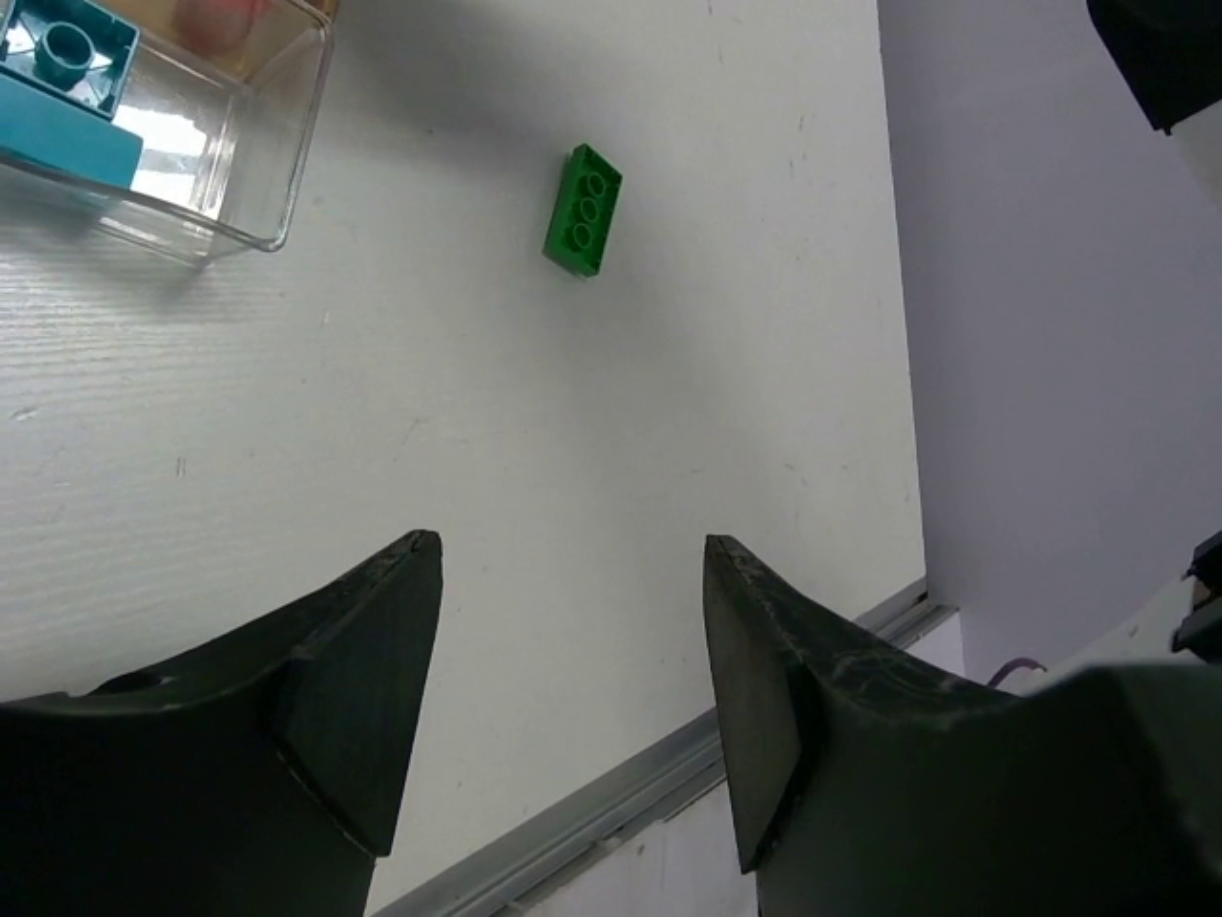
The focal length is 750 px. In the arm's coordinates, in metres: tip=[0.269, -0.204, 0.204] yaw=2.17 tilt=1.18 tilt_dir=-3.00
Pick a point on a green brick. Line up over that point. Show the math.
Green brick: pixel (592, 182)
Going straight down, the gripper lands at: (215, 543)
Error right in the picture: about 0.182 m
Error up in the picture: about 0.197 m
Picture right, in the arm's axes = (cos(yaw), sin(yaw)) = (cos(2.17), sin(2.17)) = (-0.564, 0.826)
Picture up, in the arm's axes = (-sin(yaw), cos(yaw)) = (-0.826, -0.564)
Move = error right * picture right + error up * picture up = 0.182 * (-0.564, 0.826) + 0.197 * (-0.826, -0.564) = (-0.265, 0.039) m
Target = tip + move = (0.269, -0.204) + (-0.265, 0.039) = (0.004, -0.165) m
Distance to move = sqrt((-0.265)^2 + 0.039^2) = 0.268 m
Lined up to begin with (within 0.02 m)? 0.268 >= 0.02, so no
